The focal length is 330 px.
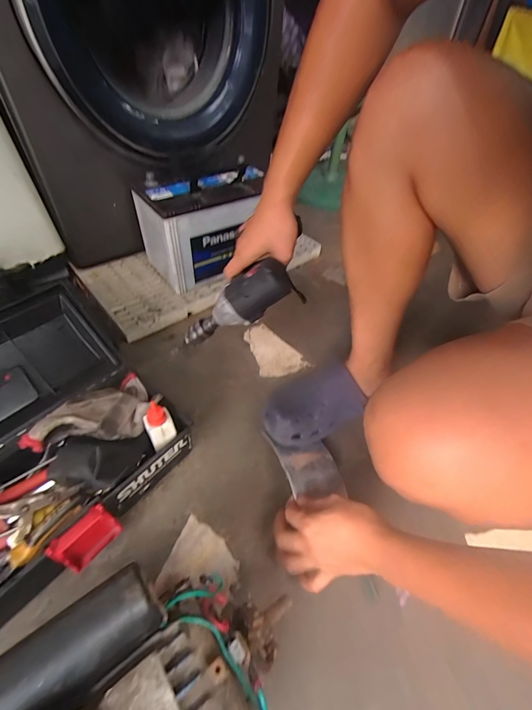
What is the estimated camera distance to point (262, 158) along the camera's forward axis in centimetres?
92.5

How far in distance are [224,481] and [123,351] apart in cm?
34.6

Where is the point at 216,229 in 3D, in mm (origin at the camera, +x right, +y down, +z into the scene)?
(-108, -273, 710)

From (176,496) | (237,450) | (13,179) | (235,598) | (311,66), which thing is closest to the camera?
(311,66)

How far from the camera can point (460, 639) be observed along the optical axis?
405 millimetres

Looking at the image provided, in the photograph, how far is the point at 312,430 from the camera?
528 mm

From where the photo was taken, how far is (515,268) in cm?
40.1

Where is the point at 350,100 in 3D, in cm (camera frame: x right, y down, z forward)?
(9.9, -29.6, 37.9)

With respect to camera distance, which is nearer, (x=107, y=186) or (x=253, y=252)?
(x=253, y=252)

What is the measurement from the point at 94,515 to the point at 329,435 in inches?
14.16

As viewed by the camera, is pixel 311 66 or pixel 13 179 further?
pixel 13 179

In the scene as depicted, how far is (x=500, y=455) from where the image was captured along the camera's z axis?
0.234 metres

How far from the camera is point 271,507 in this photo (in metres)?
0.510

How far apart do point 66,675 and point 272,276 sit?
1.379 feet

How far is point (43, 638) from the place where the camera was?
0.823 feet

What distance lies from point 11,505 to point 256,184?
711 millimetres

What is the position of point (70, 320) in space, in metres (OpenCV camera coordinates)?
(-0.347, -0.061, 0.578)

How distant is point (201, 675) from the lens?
252 mm

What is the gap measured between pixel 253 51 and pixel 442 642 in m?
1.057

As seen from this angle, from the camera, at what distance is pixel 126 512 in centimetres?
48.5

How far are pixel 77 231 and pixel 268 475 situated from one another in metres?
0.715

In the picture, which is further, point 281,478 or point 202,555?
point 281,478

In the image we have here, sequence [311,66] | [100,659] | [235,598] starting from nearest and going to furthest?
[100,659] → [311,66] → [235,598]
